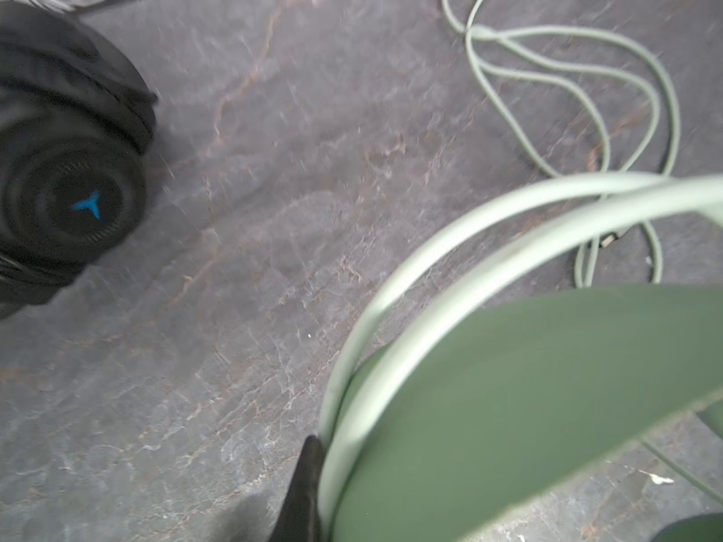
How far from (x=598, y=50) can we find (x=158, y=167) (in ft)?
1.341

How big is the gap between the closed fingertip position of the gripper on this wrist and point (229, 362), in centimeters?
15.7

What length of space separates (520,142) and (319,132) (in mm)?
176

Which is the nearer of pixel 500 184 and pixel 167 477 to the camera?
pixel 167 477

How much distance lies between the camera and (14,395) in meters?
0.199

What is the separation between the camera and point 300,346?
0.228m

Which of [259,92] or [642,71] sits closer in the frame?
[259,92]

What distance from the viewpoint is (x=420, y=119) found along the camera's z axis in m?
0.275

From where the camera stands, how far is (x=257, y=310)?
0.230 meters

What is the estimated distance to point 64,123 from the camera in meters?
0.159

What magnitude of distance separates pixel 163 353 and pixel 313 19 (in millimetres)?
309

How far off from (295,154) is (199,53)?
132 millimetres

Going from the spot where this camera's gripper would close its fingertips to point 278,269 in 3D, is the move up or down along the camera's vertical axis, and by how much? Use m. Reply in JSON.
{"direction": "up", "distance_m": 0.053}

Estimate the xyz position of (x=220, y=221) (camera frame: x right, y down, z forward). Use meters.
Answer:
(-0.117, -0.038, 0.240)

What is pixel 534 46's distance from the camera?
0.301 m

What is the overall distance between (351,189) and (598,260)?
0.207m

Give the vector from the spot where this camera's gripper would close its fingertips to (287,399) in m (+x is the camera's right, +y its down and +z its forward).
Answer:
(-0.045, 0.037, 0.127)

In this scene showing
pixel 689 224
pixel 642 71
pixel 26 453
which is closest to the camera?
pixel 26 453

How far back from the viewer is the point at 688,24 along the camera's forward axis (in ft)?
1.051

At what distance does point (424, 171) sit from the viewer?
26.6 cm

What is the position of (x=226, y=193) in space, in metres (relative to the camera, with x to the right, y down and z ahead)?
(-0.115, -0.061, 0.245)

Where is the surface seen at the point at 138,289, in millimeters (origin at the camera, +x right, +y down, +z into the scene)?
(-178, 14, 223)

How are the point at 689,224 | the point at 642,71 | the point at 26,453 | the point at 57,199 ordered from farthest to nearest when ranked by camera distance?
the point at 642,71 → the point at 689,224 → the point at 26,453 → the point at 57,199

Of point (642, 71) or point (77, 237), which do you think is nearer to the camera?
point (77, 237)

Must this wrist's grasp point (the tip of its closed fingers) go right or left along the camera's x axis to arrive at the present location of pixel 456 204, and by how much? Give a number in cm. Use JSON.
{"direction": "right", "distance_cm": 8.8}

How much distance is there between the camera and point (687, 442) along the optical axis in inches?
9.65

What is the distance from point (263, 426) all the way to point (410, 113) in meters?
0.270
